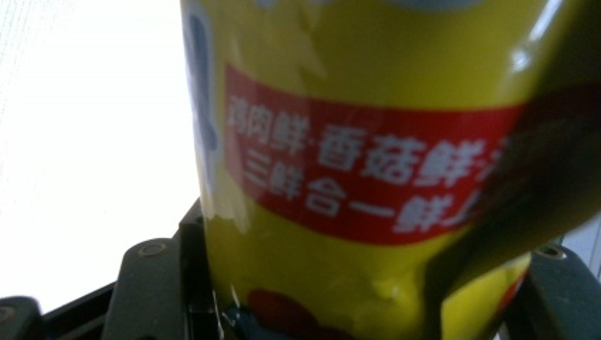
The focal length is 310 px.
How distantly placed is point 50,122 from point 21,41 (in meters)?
0.04

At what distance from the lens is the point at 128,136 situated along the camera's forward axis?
255 millimetres

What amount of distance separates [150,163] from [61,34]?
0.460ft

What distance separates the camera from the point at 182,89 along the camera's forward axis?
0.32m

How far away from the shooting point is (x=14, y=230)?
175 millimetres

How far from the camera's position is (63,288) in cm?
22.0

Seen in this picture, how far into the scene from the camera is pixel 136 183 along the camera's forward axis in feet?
0.93

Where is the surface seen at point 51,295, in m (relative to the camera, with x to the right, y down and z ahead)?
(-0.172, 0.087, 0.212)

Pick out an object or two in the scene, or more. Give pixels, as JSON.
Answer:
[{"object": "pouch", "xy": [369, 163]}]

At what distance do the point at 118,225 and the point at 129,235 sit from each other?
24 millimetres

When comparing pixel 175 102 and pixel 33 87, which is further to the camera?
pixel 175 102

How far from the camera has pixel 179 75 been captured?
312mm

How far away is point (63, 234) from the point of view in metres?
0.21

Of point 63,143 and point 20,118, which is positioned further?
point 63,143

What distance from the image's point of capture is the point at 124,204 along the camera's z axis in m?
0.27

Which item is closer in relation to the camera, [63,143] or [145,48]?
[63,143]

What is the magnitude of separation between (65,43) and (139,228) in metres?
0.18

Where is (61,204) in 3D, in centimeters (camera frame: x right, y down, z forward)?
(-15.8, 2.3, 20.3)
